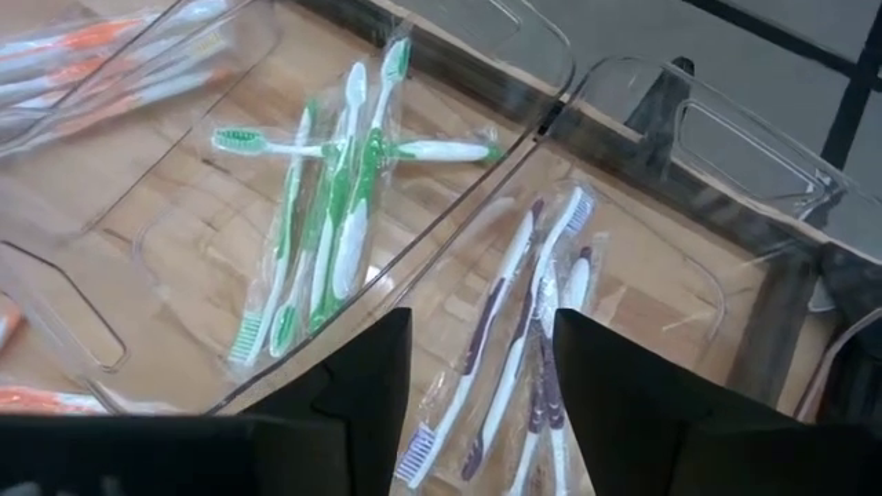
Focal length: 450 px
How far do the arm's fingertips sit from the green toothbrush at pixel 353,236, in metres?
0.169 metres

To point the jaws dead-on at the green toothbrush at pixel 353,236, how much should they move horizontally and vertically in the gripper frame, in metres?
left: 0.063 metres, down: 0.030 metres

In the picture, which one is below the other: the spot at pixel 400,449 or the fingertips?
the spot at pixel 400,449

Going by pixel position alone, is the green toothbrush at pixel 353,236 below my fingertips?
no

